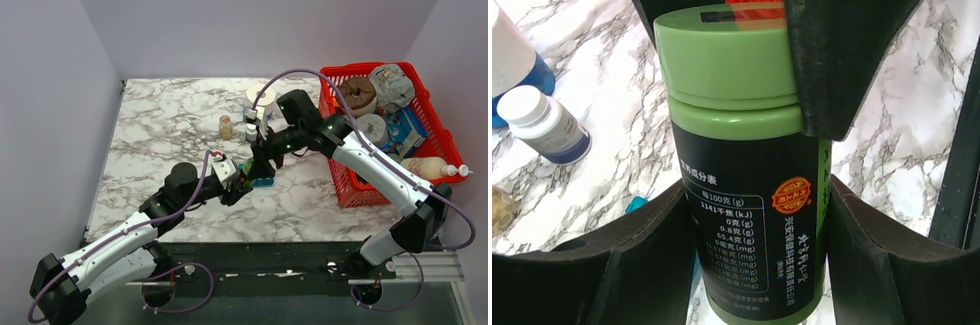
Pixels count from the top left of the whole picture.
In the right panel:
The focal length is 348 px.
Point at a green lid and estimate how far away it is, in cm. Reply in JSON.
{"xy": [727, 67], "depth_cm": 7.7}
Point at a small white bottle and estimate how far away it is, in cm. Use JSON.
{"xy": [545, 124], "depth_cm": 32.9}
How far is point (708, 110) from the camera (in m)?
0.085
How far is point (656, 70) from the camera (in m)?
0.446
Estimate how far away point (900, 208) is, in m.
0.343
